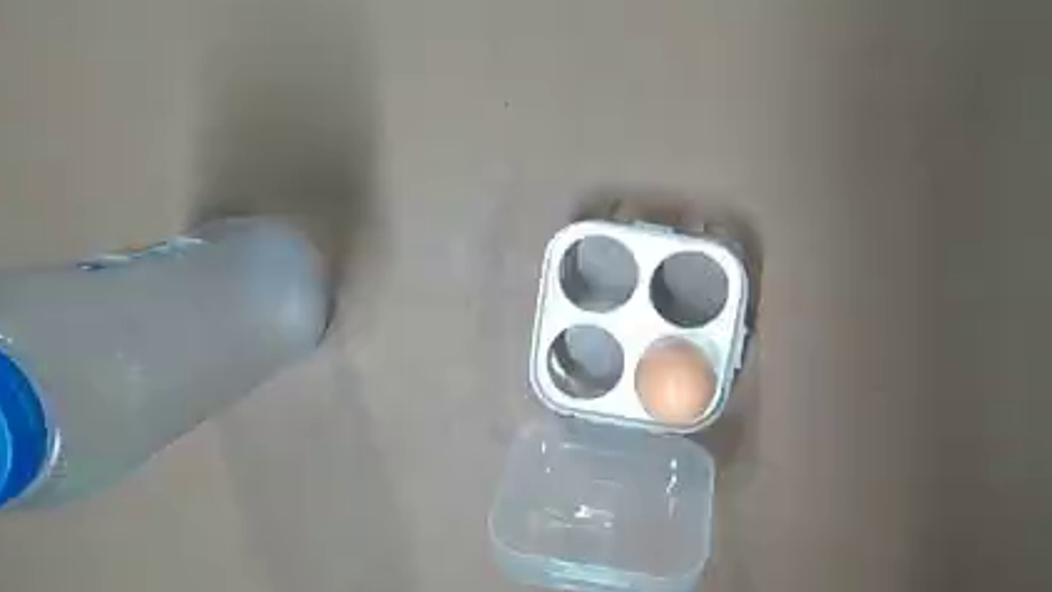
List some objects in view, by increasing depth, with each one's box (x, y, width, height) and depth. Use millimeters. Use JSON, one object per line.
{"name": "brown egg", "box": [634, 338, 82, 90], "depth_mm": 479}
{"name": "white egg carton", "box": [530, 219, 219, 214], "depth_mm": 510}

